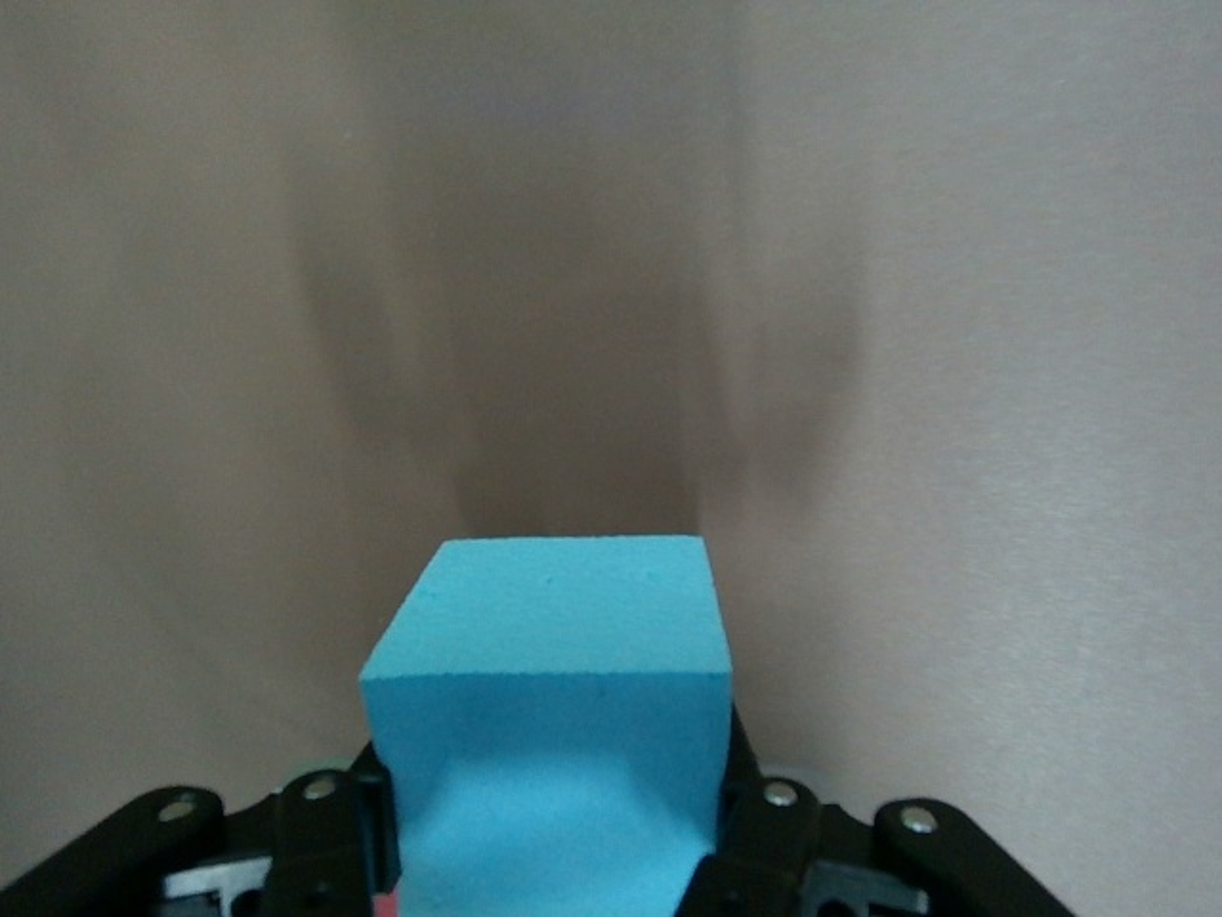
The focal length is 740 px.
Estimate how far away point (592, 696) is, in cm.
11.5
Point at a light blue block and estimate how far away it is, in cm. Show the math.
Position in the image: (545, 682)
Opposite edges: (371, 726), (728, 726)
Size in pixels = 728 - 371 = 357 px
Actual size ≈ 5.7 cm
Distance from the camera = focal length × actual size / size in pixels = 740 × 5.7 / 357 = 11.8 cm
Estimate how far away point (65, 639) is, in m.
0.281
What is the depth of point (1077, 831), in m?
0.193
